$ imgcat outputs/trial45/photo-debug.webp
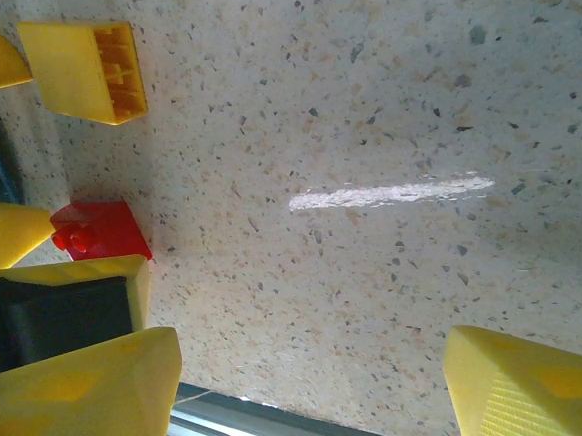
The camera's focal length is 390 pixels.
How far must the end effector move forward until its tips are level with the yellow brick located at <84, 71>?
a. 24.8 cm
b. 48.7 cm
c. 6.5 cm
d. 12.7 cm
c.
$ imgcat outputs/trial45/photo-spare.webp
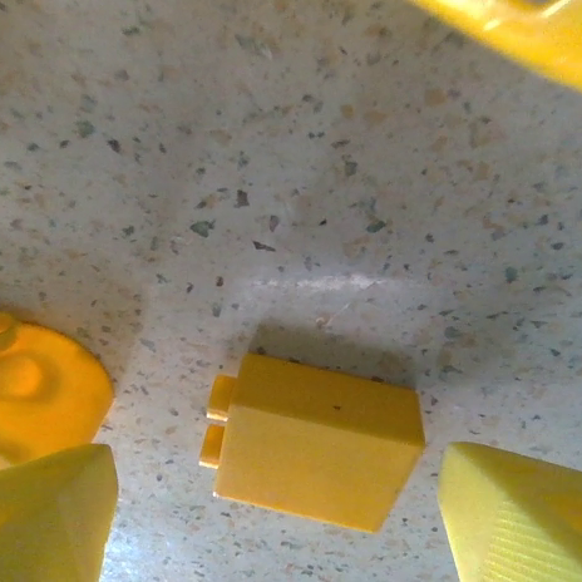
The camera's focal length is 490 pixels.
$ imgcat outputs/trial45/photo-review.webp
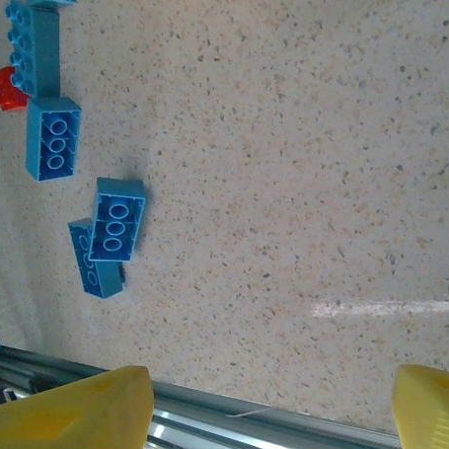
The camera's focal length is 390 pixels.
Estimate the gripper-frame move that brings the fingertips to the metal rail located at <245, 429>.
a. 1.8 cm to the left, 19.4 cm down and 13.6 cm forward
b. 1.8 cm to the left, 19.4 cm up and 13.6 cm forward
a.
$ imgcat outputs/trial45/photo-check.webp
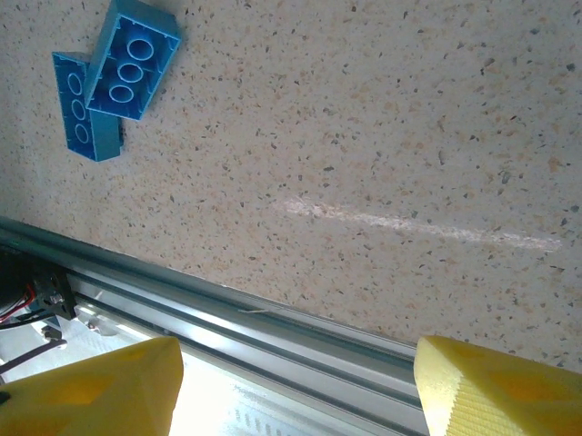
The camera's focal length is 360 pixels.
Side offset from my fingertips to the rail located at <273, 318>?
1.5 cm to the left
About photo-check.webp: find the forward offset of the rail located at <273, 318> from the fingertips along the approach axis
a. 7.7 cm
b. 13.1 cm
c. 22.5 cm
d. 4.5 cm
b.
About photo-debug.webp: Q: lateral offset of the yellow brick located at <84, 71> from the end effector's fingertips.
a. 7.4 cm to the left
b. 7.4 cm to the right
a.
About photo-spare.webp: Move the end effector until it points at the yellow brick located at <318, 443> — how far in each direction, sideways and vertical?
0.8 cm to the right and 0.2 cm up
